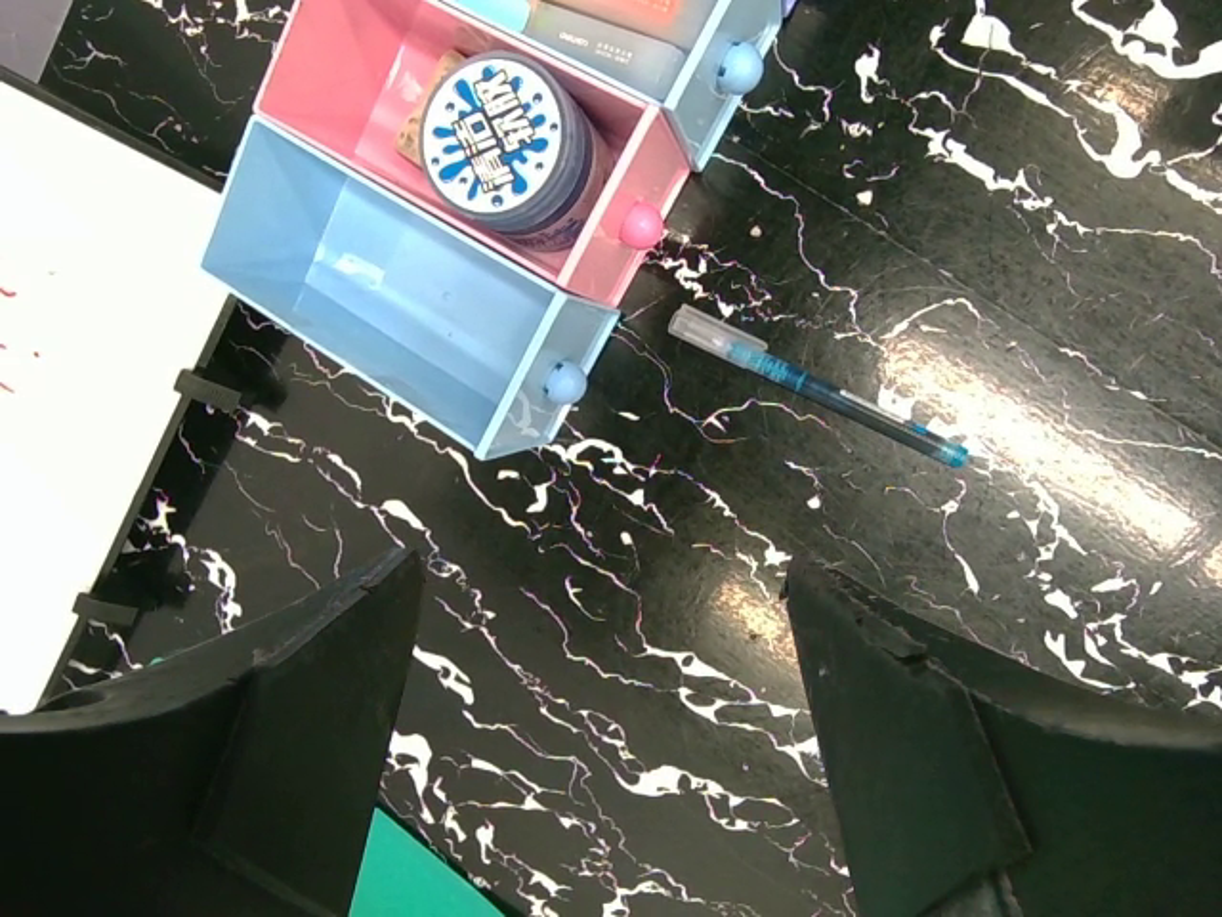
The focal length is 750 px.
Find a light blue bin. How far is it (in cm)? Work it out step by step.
Location: (455, 333)
Edge pixels: (223, 208), (555, 389)
Size in pixels = √((555 - 223)² + (389 - 208)²) = 378 px
Actual size ≈ 17.2 cm
Distance from the camera = focal length × actual size / size in pixels = 750 × 17.2 / 378 = 34.1 cm
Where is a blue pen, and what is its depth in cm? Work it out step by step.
Location: (694, 325)
Edge pixels: (674, 317), (967, 456)
Size in pixels = √((967 - 674)² + (456 - 317)²) = 324 px
Actual size ≈ 14.2 cm
Distance from the camera = focal length × actual size / size in pixels = 750 × 14.2 / 324 = 32.9 cm
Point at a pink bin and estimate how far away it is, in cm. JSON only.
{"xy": [354, 65], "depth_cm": 35.2}
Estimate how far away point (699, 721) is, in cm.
36.0
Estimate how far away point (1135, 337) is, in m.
0.303
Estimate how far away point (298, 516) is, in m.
0.411
